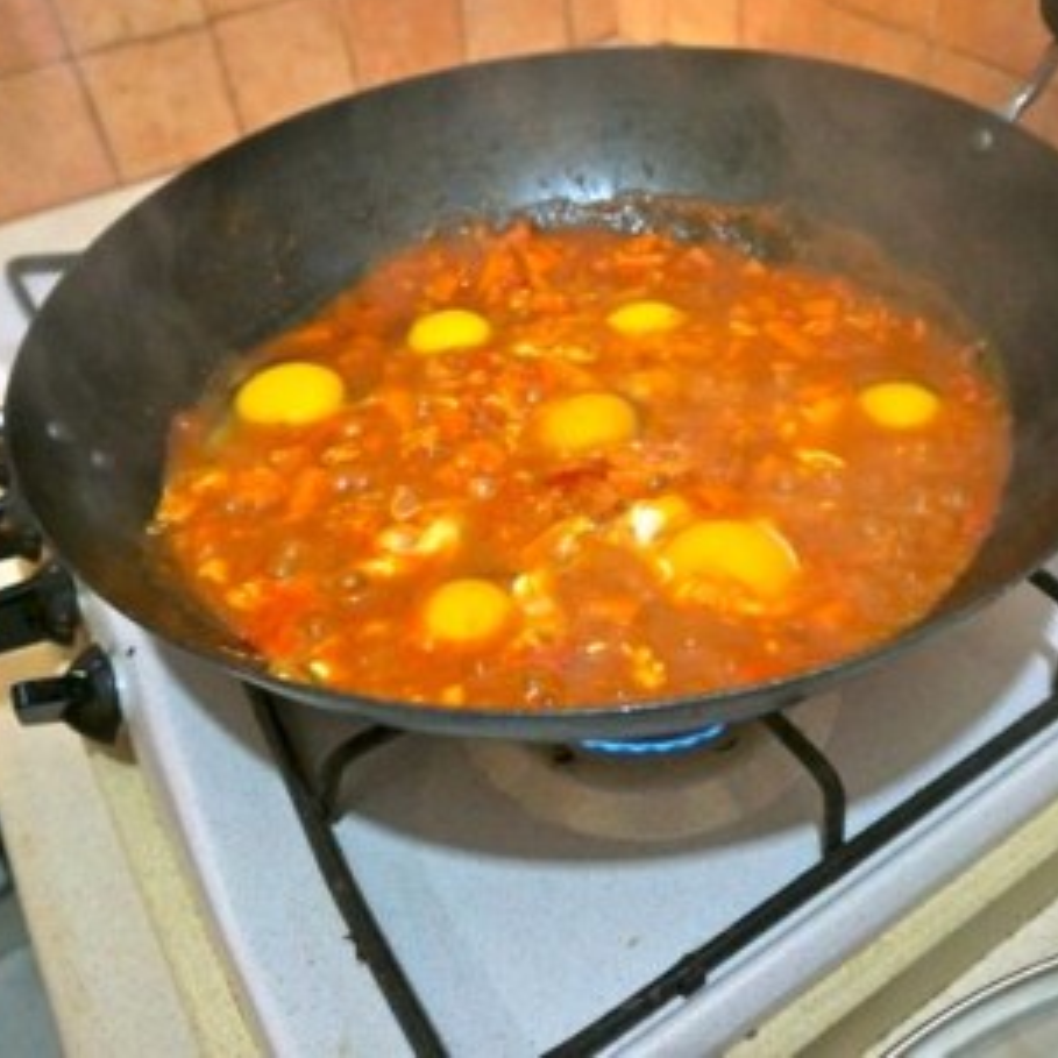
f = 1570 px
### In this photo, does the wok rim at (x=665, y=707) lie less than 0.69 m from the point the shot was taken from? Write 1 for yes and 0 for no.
1

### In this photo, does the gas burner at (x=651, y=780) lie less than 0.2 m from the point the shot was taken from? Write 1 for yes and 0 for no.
0

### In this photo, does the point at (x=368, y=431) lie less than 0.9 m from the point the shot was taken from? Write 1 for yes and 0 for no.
1

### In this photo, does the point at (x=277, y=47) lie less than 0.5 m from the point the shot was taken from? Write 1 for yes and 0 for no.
0

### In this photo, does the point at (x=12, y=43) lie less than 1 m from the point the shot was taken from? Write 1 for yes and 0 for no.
1

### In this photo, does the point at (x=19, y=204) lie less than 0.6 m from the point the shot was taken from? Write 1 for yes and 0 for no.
0

